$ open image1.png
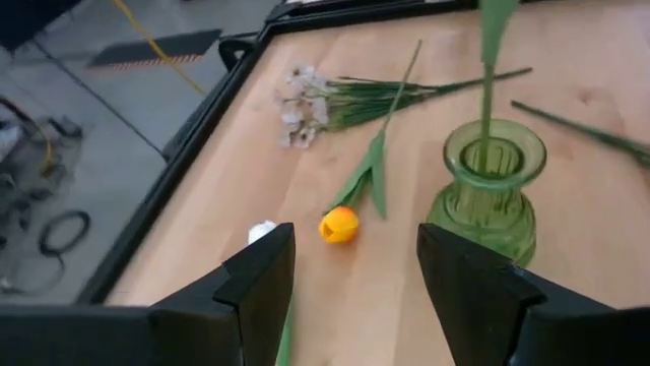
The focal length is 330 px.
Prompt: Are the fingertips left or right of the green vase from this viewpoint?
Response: left

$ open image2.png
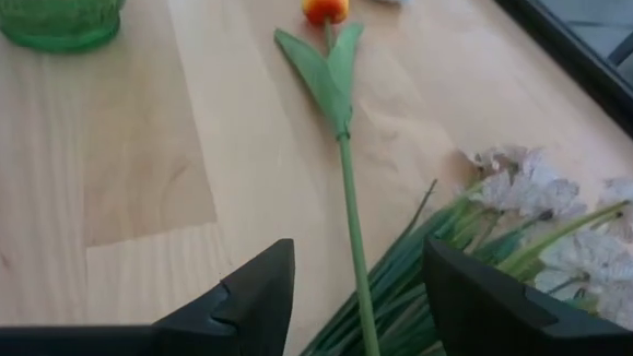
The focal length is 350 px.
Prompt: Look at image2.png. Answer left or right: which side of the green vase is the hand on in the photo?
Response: right

